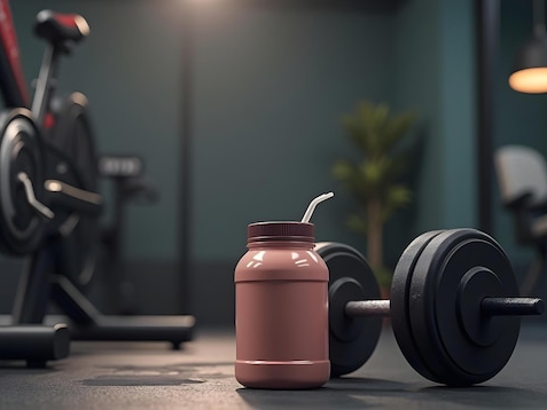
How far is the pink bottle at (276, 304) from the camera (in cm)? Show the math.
Edges: (280, 221), (283, 389)
True span ≈ 26.1 cm
Span in pixels = √((283 - 280)² + (389 - 221)²) = 168 px
Focal length ≈ 850 px
Depth = focal length · true span / span in pixels = 850 · 26.1 / 168 = 132.1 cm
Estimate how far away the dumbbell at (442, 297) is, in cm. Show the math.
Edges: (329, 307), (543, 307)
True span ≈ 33.9 cm
Span in pixels = 543 - 329 = 214 px
Depth = focal length · true span / span in pixels = 850 · 33.9 / 214 = 134.6 cm
